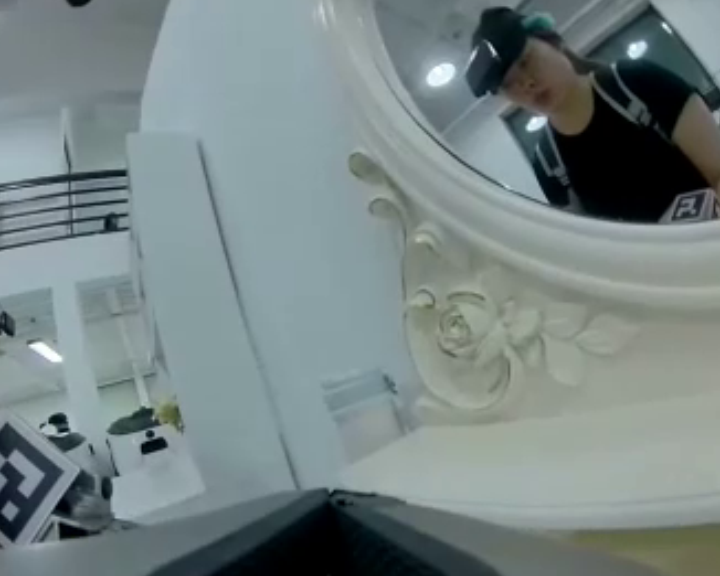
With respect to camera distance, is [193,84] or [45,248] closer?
[193,84]

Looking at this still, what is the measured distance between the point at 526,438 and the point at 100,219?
12.608 feet

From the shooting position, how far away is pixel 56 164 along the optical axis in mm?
2834

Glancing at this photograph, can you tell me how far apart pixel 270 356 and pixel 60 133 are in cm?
450.0

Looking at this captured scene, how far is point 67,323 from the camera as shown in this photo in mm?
2216

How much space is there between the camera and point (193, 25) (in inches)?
42.19

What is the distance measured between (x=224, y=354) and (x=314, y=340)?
375 mm

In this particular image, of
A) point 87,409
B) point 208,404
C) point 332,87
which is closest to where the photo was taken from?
point 332,87

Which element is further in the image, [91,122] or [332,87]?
[91,122]

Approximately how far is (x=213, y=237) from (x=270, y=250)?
14.17 inches

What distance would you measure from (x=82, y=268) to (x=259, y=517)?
3.433m

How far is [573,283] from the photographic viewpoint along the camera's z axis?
0.220 meters

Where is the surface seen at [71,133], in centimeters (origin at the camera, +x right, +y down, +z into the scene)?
(-355.5, -206.4, 316.6)

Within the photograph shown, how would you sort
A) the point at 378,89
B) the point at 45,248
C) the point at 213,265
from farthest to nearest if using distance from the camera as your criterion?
the point at 45,248 > the point at 213,265 > the point at 378,89

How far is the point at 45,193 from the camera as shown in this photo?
8.387 feet

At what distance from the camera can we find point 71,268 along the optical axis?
2.387m

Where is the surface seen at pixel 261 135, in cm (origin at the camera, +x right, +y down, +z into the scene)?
(-21.6, -34.9, 70.6)

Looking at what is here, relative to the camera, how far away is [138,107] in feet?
11.885

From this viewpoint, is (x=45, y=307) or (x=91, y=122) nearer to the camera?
(x=45, y=307)

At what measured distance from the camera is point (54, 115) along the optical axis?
9.866 feet

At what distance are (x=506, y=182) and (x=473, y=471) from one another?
0.778ft

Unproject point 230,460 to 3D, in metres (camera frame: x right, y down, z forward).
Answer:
(-0.337, 0.452, 0.764)

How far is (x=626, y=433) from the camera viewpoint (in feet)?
0.580
